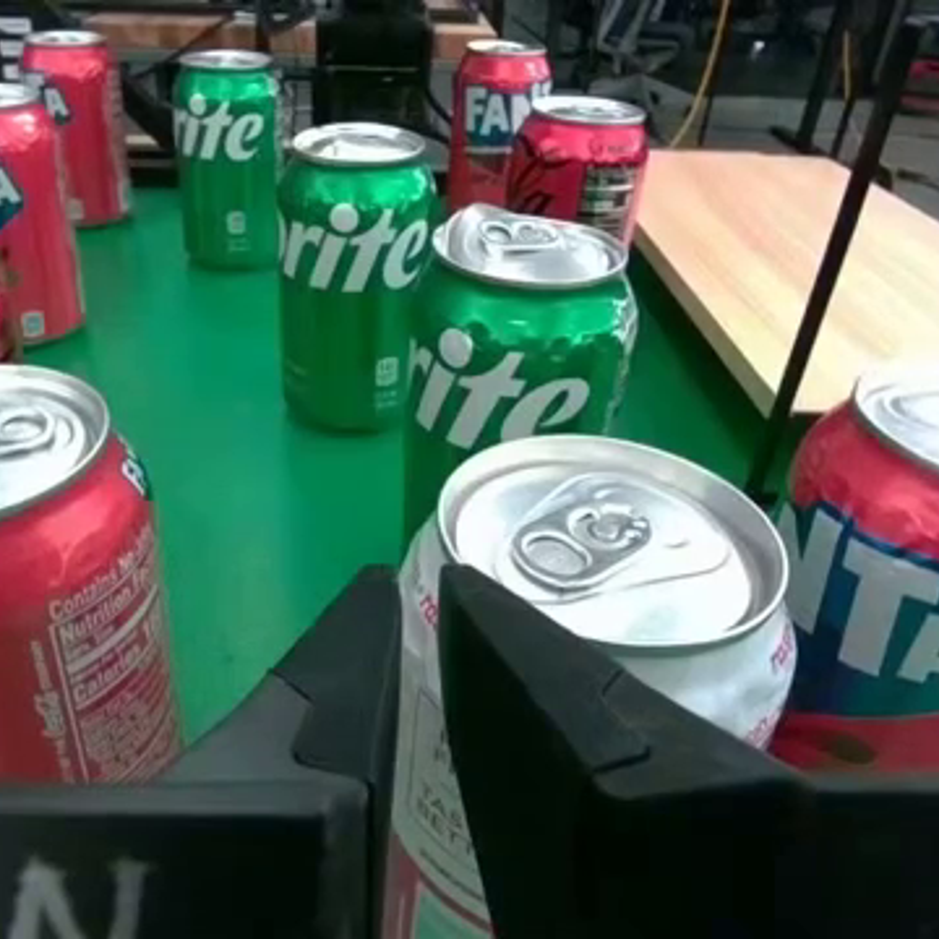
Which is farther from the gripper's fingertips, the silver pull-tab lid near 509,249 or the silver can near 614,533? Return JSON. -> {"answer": "silver pull-tab lid"}
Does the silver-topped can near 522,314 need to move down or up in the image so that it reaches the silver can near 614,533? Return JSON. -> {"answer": "down"}
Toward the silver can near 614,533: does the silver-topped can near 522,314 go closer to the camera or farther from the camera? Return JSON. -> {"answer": "closer"}
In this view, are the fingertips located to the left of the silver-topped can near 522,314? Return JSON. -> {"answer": true}
